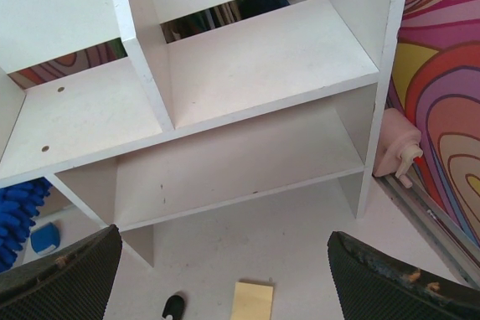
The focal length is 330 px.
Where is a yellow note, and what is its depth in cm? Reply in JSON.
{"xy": [251, 303], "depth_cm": 43.8}
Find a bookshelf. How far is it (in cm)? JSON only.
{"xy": [260, 105], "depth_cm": 28.8}
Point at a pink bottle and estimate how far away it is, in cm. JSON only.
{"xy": [399, 148], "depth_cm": 46.2}
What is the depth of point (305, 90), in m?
0.28
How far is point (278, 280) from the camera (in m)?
0.45
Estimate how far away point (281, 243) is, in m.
0.48
